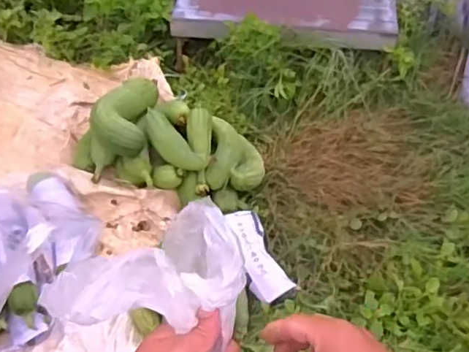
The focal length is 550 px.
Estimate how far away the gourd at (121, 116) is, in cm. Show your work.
Edges: (129, 79), (129, 156)
Actual span ≈ 14.7 cm
Span in pixels = 156 - 79 = 77 px
Depth = focal length × actual span / span in pixels = 550 × 14.7 / 77 = 105.0 cm
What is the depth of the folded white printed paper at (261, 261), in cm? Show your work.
Edges: (231, 213), (279, 298)
Actual span ≈ 17.0 cm
Span in pixels = √((279 - 231)² + (298 - 213)²) = 98 px
Depth = focal length × actual span / span in pixels = 550 × 17.0 / 98 = 95.4 cm
